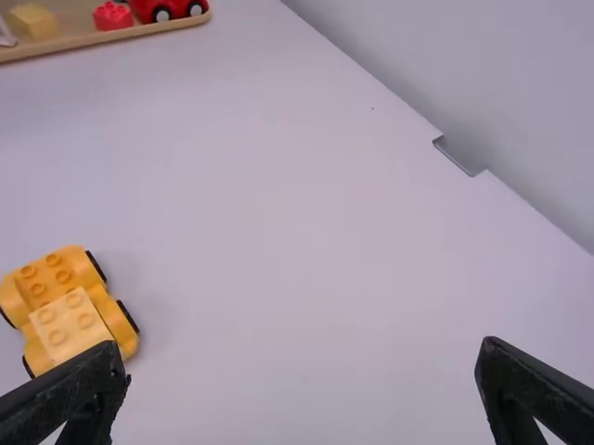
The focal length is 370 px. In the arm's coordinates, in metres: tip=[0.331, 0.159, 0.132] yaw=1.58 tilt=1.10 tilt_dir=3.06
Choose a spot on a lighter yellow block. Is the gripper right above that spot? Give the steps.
Lighter yellow block: pixel (70, 326)
Going straight down, the gripper lands at: (255, 439)
Error right in the image ≈ -0.115 m
Error up in the image ≈ 0.051 m
Image right, in the arm's axes = (cos(yaw), sin(yaw)) = (cos(1.58), sin(1.58)) = (-0.009, 1.000)
Image up, in the arm's axes = (-sin(yaw), cos(yaw)) = (-1.000, -0.009)
Move = error right · image right + error up · image up = -0.115 · (-0.009, 1.000) + 0.051 · (-1.000, -0.009) = (-0.050, -0.115) m
Goal = tip + move = (0.331, 0.159) + (-0.050, -0.115) = (0.281, 0.044) m
Distance to move = √((-0.050)² + (-0.115)²) = 0.125 m
Lined up (within 0.02 m)? 0.125 ≥ 0.02, so no
